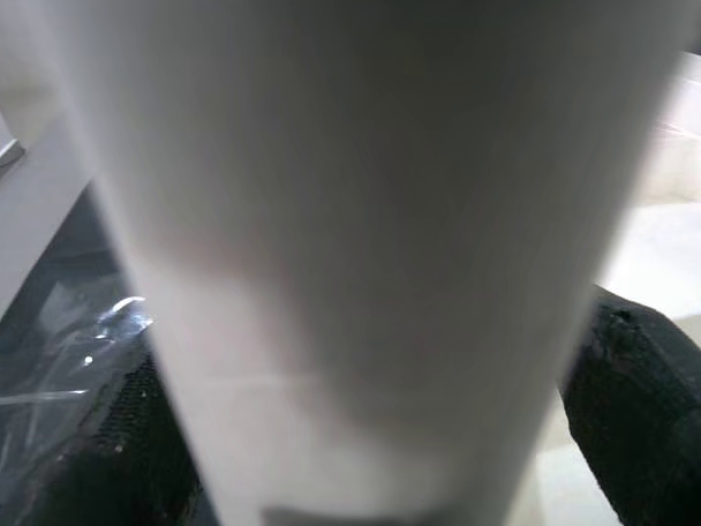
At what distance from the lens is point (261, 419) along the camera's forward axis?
0.059 m

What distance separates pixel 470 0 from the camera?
40mm

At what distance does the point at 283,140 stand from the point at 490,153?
0.020 metres

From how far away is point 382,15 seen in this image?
0.040 m

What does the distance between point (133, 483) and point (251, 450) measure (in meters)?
0.016

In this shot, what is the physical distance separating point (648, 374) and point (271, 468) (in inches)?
2.09

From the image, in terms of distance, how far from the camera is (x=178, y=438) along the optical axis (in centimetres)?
6.9

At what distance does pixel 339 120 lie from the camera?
1.70 inches

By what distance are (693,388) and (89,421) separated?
0.079 meters

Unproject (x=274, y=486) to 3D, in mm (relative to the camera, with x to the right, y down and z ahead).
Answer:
(-10, 30, 63)

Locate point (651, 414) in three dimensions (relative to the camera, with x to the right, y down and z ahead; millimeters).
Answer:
(41, 21, 62)

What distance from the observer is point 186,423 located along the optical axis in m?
0.068

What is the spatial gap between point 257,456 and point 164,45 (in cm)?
5.0

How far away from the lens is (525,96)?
1.79 inches

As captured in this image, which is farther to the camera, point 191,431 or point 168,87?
point 191,431

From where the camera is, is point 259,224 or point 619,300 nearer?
point 259,224

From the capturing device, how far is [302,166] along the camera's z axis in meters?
0.045

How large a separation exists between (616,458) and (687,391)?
1.6 cm

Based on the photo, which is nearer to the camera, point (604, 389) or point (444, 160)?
point (444, 160)

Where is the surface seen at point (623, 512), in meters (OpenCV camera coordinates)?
(0.040, 0.037, 0.068)

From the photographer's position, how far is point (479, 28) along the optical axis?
0.133 ft
